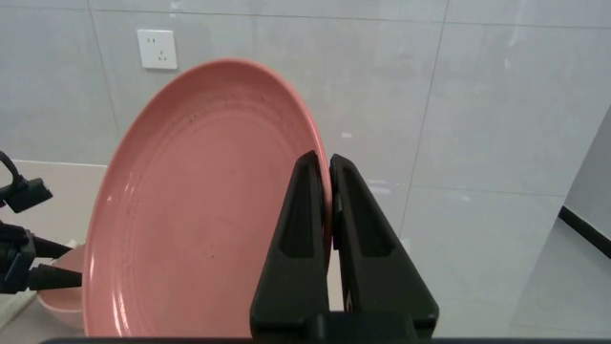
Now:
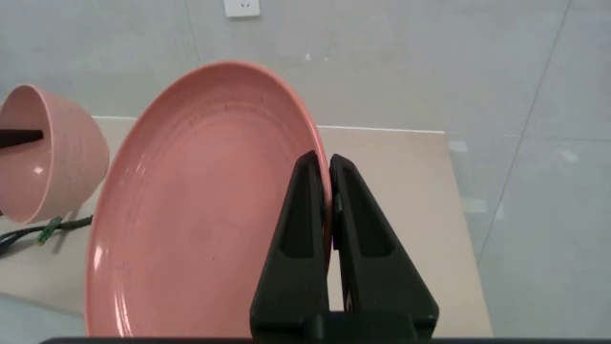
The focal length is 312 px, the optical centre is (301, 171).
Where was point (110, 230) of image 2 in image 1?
moved
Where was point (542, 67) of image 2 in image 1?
[417, 131]
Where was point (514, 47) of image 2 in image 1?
[395, 114]
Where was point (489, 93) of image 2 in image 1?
[380, 150]
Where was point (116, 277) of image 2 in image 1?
moved
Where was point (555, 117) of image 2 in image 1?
[431, 171]
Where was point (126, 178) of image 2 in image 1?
moved
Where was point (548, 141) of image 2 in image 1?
[429, 191]
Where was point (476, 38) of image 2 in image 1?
[366, 105]
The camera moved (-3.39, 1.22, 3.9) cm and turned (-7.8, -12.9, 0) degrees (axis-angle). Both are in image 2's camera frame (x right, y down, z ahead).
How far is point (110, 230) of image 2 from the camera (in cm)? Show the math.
In image 1: it moved, so can't triangulate
Depth by eye ≈ 17.5 cm
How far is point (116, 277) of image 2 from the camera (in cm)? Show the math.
In image 1: it moved, so can't triangulate
Depth by eye ≈ 16.9 cm
